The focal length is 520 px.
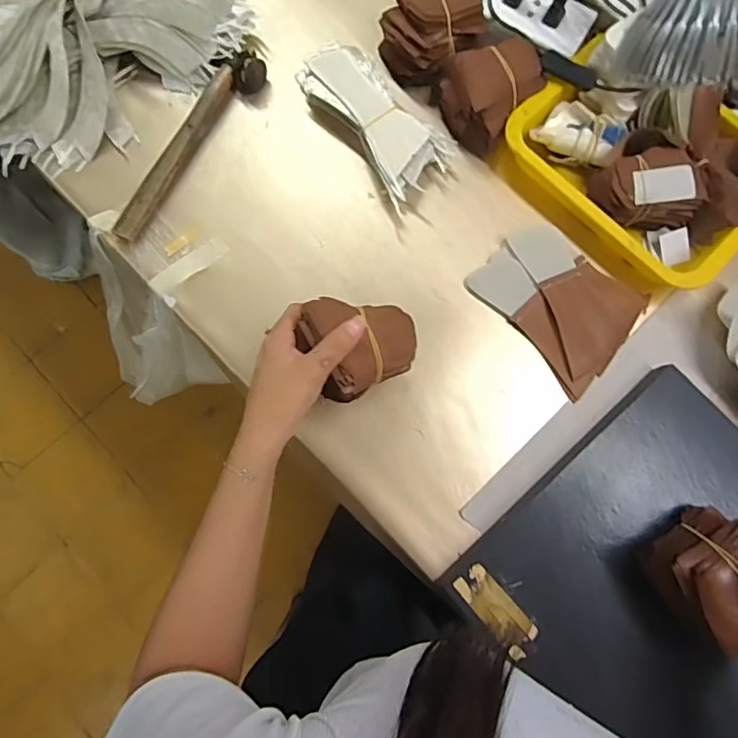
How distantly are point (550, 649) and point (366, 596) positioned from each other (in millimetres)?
180

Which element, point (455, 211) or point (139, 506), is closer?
point (455, 211)

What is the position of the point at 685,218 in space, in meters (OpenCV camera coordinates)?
(0.314, -0.149, 0.516)

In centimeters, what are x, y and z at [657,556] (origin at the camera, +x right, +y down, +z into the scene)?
(23.7, 15.4, 42.7)

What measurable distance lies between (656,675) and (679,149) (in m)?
0.47

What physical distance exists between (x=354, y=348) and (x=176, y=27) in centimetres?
41.4

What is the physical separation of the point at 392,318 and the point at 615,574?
0.974 ft

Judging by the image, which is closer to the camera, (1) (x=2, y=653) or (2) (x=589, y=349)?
(2) (x=589, y=349)

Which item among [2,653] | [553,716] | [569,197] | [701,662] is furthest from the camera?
[2,653]

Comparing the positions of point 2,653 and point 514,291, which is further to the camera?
point 2,653

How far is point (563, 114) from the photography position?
55.2cm

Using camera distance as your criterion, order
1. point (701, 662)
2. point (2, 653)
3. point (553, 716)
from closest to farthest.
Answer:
point (553, 716), point (701, 662), point (2, 653)

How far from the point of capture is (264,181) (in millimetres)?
564

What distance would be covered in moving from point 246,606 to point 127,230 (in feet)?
1.27

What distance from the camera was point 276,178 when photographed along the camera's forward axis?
0.57 metres

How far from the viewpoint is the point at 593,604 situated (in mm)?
446

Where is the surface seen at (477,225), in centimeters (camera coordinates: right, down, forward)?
(11.5, -15.2, 55.5)

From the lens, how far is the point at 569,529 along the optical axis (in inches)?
18.20

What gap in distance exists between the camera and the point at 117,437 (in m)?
1.23

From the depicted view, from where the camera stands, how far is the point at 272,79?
589 mm

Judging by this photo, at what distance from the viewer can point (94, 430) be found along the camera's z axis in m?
1.23

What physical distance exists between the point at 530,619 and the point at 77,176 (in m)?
0.63

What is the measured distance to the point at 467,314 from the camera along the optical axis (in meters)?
0.53
